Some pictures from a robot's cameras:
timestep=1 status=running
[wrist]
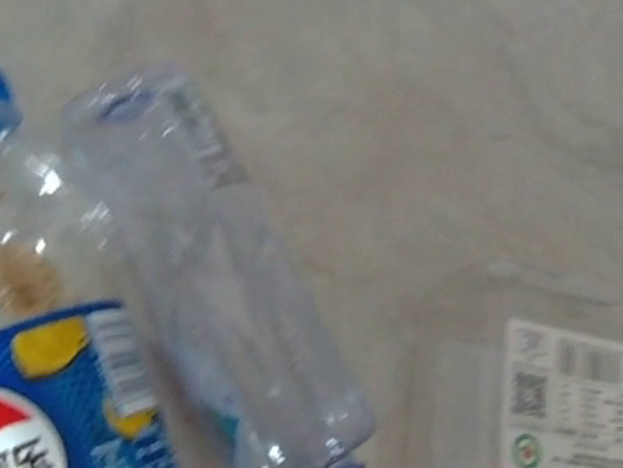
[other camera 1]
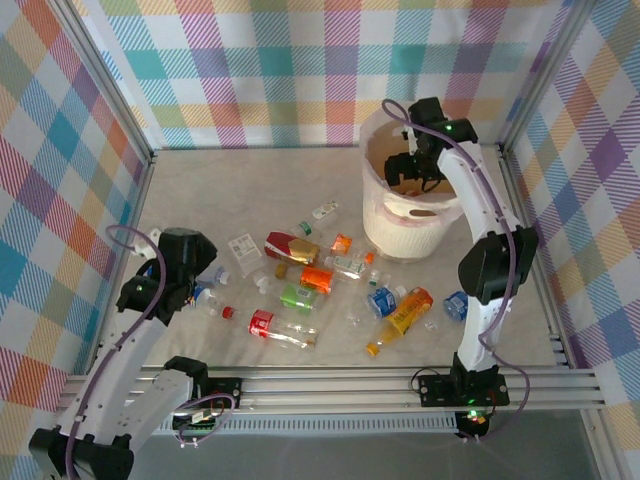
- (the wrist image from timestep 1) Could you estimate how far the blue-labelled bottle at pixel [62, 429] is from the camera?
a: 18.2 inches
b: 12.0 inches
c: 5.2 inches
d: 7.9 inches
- d
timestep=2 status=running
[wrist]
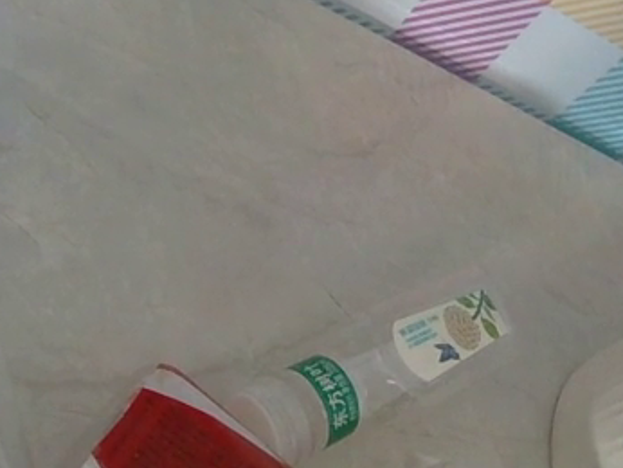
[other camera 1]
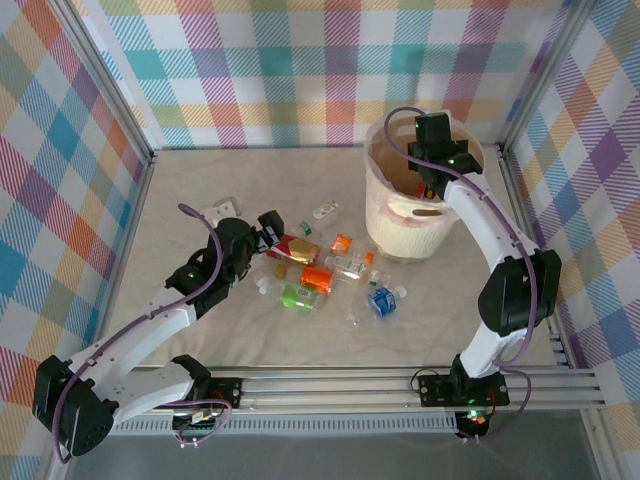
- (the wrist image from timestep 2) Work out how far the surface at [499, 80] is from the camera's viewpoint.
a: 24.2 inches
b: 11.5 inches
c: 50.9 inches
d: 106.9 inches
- a
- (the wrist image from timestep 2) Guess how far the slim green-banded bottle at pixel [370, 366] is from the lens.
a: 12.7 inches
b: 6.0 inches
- a
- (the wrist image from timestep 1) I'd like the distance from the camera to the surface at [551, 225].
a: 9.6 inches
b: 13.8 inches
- b
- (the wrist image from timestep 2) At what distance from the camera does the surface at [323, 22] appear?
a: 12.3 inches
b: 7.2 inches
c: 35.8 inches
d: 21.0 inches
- d
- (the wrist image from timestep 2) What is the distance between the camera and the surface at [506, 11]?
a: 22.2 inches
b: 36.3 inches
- a
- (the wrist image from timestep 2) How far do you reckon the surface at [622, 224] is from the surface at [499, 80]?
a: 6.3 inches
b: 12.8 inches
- a
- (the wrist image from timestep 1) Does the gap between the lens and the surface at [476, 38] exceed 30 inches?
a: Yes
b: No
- b
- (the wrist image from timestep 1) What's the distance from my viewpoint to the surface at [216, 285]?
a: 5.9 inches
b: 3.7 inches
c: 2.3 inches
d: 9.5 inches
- d
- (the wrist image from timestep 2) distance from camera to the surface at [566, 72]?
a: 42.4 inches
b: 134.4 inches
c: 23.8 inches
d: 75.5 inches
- c
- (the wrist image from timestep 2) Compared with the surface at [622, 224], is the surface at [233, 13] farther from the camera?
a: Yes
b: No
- b
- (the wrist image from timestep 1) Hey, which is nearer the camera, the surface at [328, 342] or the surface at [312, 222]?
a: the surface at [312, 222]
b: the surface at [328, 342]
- b
